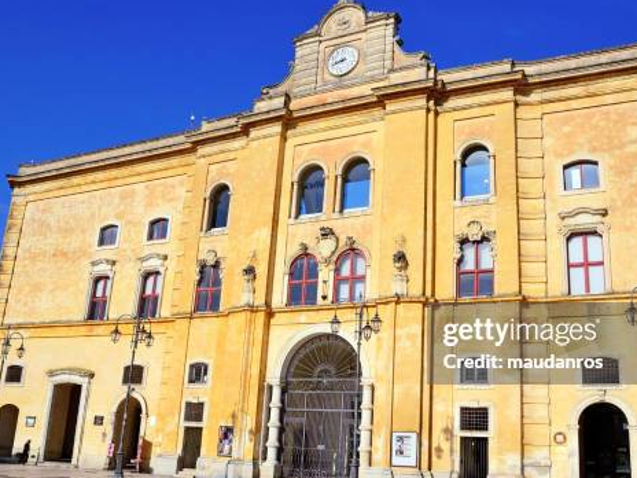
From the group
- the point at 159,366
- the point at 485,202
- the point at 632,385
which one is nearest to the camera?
the point at 632,385

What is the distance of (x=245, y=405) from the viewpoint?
25.0 metres

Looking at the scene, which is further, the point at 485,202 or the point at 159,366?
the point at 159,366

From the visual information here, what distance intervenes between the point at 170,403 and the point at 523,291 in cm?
1434

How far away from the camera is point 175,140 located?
106 feet

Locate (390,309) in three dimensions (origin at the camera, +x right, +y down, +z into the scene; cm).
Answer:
(251, 246, 2343)

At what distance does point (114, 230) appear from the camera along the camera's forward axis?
32.8 m

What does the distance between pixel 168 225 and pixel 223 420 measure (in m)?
10.0

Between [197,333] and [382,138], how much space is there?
10.8 meters

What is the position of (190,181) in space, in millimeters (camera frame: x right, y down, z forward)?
(-5828, -2589, 31230)

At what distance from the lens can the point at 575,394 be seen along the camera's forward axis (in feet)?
68.8

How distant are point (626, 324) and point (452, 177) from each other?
7.96 m

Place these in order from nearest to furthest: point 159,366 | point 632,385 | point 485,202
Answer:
point 632,385 → point 485,202 → point 159,366

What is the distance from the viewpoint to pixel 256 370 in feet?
83.2

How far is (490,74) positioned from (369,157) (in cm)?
548

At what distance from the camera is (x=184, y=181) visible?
31.5 m

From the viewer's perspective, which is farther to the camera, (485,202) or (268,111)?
(268,111)

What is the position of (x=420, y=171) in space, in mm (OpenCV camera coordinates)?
(3745, -2486, 24690)

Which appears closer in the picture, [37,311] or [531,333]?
[531,333]

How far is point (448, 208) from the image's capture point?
24.5 metres

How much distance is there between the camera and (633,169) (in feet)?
73.5

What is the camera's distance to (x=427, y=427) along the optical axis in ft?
72.2

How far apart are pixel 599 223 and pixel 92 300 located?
2239 cm
